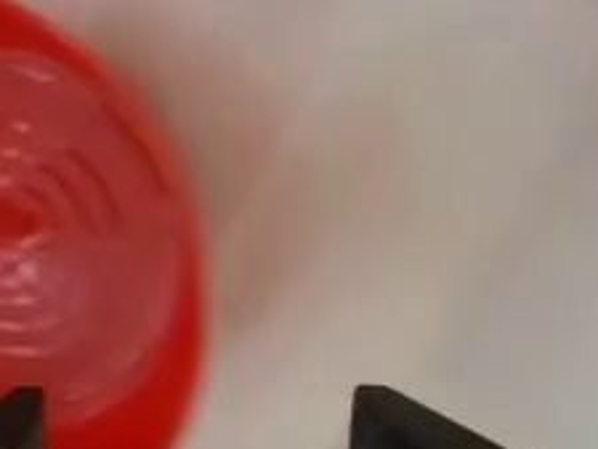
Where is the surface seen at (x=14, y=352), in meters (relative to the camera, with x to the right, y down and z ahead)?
(-0.066, 0.030, 0.191)

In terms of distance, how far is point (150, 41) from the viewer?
0.187 meters

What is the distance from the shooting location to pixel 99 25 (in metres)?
0.187

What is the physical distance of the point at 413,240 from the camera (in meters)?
0.191

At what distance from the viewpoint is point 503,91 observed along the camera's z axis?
0.182 meters

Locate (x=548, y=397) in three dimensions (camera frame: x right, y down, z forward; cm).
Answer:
(5.1, 3.7, 19.6)

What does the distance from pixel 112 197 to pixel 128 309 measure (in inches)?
0.99

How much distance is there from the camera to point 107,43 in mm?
188

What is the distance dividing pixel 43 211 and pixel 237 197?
0.043m

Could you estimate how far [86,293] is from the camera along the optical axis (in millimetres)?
189

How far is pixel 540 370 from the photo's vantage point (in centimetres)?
19.5

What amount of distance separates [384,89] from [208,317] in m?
0.063

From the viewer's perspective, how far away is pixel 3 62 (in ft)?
0.582

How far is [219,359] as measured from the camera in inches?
7.97

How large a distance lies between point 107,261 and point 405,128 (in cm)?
6.8

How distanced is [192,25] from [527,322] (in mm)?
93

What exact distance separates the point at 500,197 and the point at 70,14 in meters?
0.098

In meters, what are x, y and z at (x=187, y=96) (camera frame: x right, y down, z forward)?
(-0.025, -0.028, 0.189)
